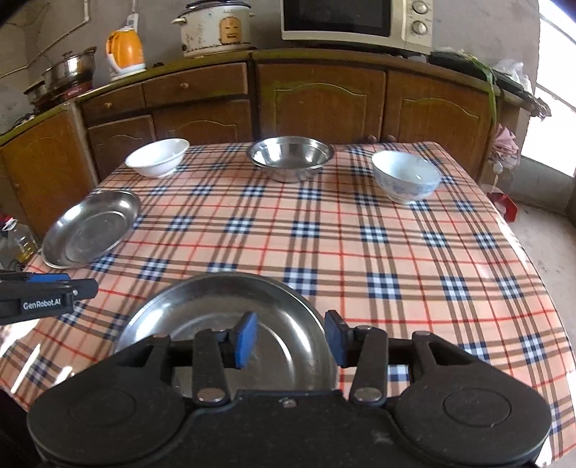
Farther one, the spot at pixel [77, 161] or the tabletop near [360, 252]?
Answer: The spot at pixel [77, 161].
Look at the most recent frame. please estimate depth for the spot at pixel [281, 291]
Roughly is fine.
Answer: 26 cm.
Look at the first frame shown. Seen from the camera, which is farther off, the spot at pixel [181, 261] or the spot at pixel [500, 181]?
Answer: The spot at pixel [500, 181].
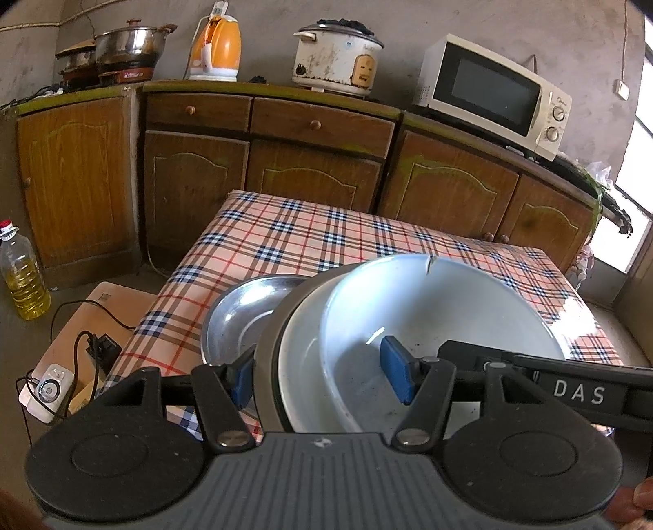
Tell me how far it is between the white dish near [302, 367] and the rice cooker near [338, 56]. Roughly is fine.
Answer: 90 cm.
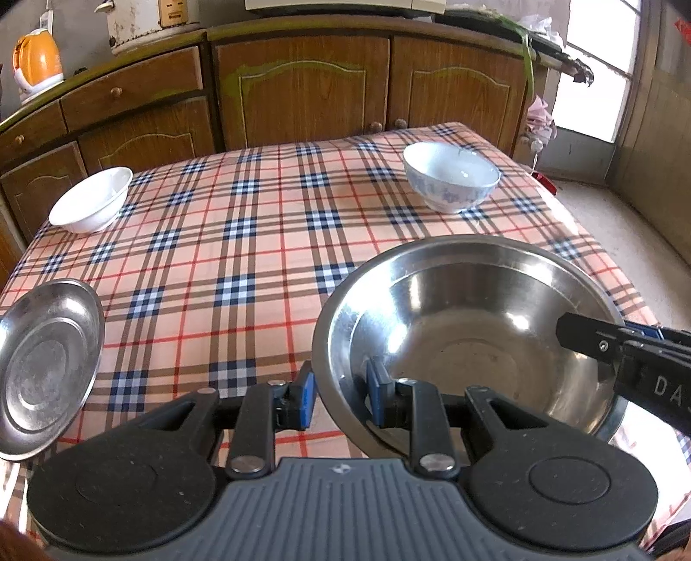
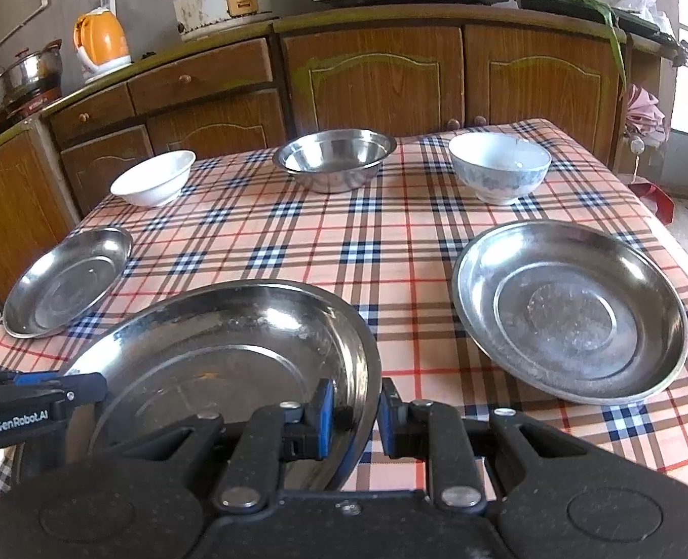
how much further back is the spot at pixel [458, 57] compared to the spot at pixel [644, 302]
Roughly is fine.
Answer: 40 cm.
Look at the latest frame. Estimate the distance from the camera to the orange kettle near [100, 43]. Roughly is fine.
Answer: 76 cm.
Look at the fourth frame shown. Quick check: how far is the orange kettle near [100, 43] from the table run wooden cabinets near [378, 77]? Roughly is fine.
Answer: 82 cm.
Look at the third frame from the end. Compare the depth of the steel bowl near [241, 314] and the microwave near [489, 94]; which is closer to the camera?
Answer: The steel bowl.
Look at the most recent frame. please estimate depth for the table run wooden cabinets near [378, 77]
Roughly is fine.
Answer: 71 cm.
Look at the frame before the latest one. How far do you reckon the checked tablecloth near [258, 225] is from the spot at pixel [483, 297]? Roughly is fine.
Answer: 27 cm.
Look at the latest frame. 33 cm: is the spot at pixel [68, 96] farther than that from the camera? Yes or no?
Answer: Yes.
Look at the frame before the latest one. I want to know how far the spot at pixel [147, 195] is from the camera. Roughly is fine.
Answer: 43 cm.
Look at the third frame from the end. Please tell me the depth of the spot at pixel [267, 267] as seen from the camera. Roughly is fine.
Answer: 45 cm.
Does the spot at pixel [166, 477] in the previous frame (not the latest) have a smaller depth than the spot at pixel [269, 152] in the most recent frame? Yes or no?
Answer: Yes.
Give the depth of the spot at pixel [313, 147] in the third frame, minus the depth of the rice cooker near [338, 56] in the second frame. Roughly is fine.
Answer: -20 cm.
